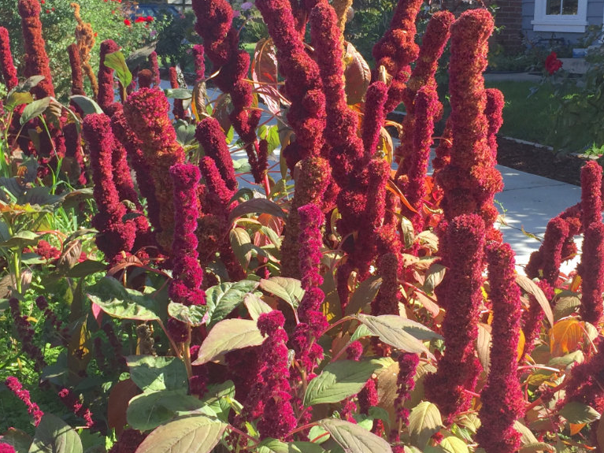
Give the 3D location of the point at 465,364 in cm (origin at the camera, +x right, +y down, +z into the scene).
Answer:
(31, 26, 141)

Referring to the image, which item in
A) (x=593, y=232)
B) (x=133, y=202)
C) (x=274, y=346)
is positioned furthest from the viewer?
(x=133, y=202)

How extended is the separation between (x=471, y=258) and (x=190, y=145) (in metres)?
1.40

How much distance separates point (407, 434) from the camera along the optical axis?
1445 mm

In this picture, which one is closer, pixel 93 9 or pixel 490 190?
pixel 490 190

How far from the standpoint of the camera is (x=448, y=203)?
1.58 meters

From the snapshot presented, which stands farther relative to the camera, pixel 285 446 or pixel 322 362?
pixel 322 362

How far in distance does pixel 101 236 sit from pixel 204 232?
337 millimetres

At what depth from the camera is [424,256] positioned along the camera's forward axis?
6.84 feet

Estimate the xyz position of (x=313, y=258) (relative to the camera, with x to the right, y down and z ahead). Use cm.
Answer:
(2, 5, 121)

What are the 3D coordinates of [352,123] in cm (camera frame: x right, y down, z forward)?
(11, -23, 165)

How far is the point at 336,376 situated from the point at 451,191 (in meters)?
0.52

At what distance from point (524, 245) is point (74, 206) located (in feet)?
7.94

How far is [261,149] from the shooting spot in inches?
83.2

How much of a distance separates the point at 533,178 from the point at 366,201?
455cm

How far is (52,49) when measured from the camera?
7821mm

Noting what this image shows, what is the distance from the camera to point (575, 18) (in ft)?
39.2

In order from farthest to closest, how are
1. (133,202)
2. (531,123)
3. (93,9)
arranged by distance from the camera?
(93,9) > (531,123) > (133,202)

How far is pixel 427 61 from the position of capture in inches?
75.3

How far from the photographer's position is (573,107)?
5.56 meters

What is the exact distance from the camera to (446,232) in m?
1.40

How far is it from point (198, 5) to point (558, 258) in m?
1.12
